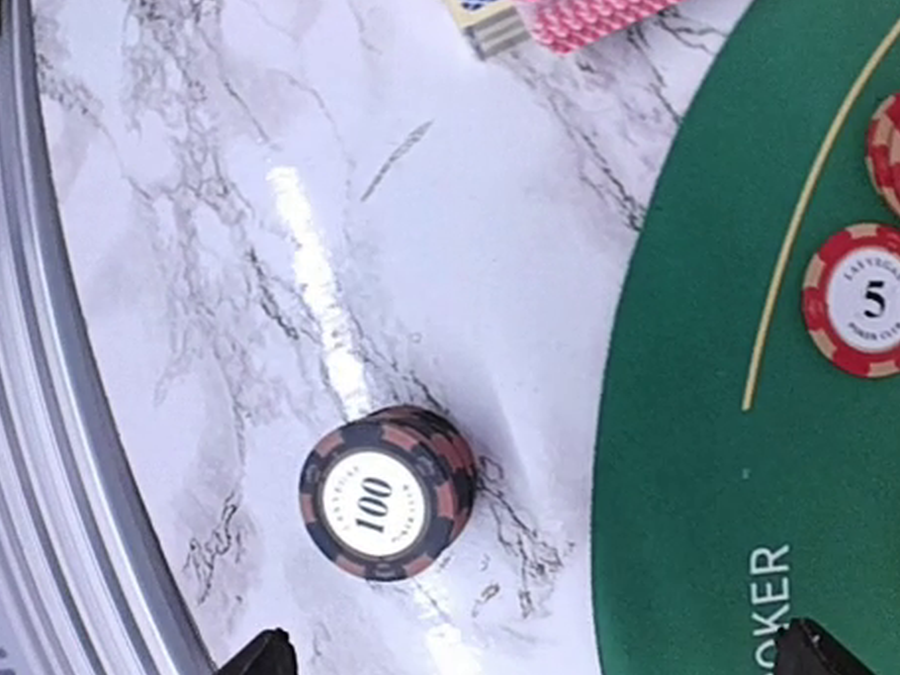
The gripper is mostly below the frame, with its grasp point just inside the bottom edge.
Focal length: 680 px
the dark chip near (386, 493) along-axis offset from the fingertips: 6 centimeters
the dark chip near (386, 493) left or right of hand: left
